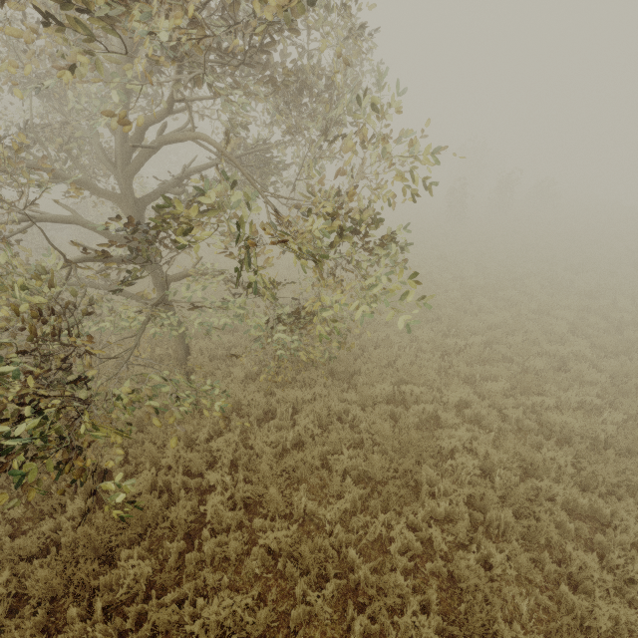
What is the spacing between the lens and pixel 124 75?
5418mm

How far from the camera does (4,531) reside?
204 inches

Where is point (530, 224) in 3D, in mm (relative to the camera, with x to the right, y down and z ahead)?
(17100, -7604, 25750)

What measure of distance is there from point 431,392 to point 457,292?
246 inches

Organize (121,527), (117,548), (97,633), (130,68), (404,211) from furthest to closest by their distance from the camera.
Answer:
(404,211)
(121,527)
(117,548)
(97,633)
(130,68)

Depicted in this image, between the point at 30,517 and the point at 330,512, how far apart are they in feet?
17.0

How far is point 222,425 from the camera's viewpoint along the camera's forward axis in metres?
4.96

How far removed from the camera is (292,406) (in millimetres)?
7914

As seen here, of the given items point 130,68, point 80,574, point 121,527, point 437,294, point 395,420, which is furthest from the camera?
point 437,294

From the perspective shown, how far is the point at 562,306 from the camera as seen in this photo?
480 inches

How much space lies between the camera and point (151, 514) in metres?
5.34

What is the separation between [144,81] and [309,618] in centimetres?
940

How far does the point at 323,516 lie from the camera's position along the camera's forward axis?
5.33m

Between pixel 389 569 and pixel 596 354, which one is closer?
pixel 389 569

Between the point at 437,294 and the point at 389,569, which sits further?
the point at 437,294

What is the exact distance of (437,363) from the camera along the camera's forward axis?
9.06 m

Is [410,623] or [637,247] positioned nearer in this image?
[410,623]

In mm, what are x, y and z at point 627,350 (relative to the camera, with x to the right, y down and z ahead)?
(9256, 942, 9570)

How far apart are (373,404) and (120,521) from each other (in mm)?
5373

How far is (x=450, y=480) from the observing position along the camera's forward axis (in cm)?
592

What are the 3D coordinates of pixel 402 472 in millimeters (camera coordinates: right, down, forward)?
(1546, 2843, 5926)
